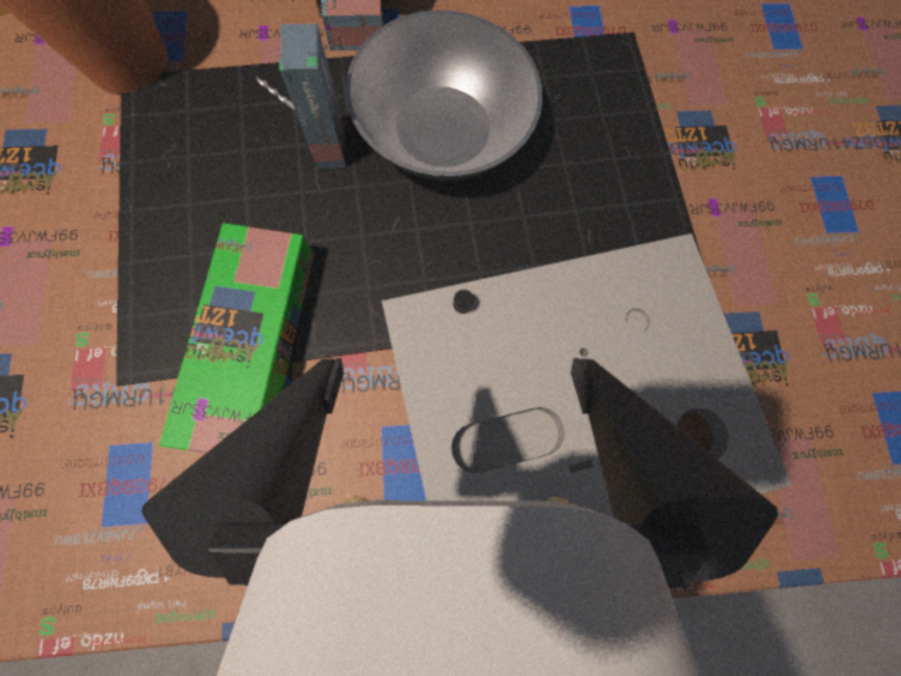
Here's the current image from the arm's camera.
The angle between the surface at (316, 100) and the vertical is 0°.
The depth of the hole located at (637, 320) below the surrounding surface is 5 mm.
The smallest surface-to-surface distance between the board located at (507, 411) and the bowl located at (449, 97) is 65 mm.
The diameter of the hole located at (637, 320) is 16 mm.
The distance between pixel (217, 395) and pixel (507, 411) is 165 mm.
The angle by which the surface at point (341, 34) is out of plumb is 0°.
